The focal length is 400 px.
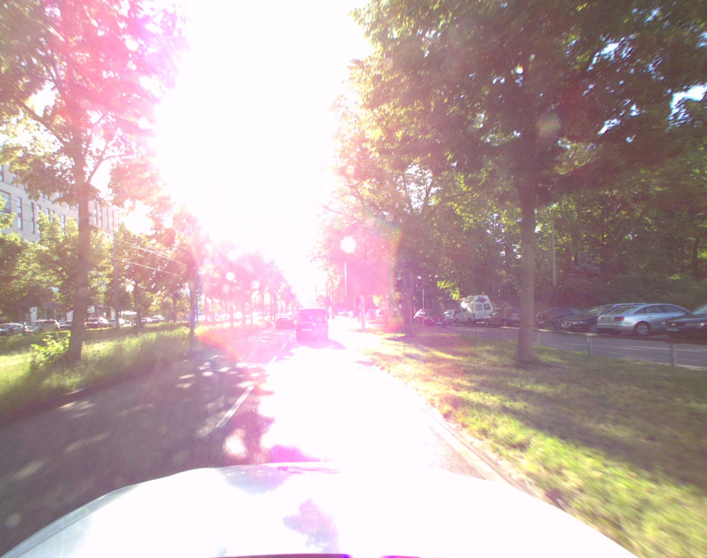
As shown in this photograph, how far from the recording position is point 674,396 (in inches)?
252

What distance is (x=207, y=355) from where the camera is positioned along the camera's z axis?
46.2 ft

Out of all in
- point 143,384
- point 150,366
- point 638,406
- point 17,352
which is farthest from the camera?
point 17,352

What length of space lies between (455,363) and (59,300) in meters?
52.5

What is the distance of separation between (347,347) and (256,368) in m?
7.29

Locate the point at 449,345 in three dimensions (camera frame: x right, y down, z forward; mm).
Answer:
(3365, 2411, 14952)

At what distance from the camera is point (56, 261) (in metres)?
24.8

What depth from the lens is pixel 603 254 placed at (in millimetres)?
43778

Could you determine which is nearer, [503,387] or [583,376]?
[503,387]

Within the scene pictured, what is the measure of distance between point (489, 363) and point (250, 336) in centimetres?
1818

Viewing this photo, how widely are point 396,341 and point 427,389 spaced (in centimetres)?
1029

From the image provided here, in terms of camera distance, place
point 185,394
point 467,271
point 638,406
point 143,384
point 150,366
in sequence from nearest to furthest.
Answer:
1. point 638,406
2. point 185,394
3. point 143,384
4. point 150,366
5. point 467,271

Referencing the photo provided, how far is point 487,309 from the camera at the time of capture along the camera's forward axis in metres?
37.8

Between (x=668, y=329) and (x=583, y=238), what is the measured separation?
29.4m

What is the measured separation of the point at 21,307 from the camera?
115 ft

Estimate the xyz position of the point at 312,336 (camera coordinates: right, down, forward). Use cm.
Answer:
(-220, 290, 2027)

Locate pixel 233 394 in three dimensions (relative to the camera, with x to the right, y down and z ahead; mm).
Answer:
(-2318, 2170, 7261)

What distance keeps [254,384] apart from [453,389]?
404cm

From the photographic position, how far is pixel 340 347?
17410mm

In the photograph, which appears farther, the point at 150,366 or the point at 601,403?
the point at 150,366

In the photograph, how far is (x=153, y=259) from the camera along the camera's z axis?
36991mm

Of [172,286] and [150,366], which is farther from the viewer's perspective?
[172,286]

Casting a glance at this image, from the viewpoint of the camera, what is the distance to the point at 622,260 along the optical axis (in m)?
44.8
